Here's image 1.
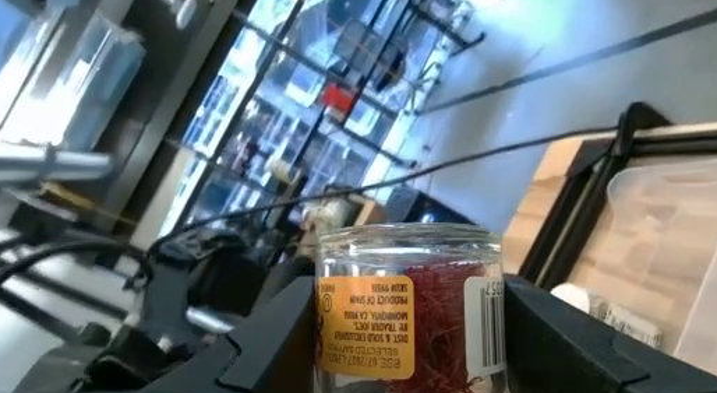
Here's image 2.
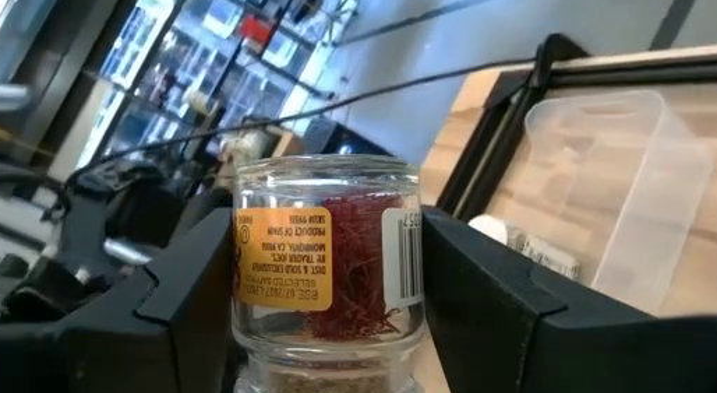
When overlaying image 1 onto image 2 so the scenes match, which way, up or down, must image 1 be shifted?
Up.

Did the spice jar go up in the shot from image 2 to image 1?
No.

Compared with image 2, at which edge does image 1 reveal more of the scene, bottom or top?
Top.

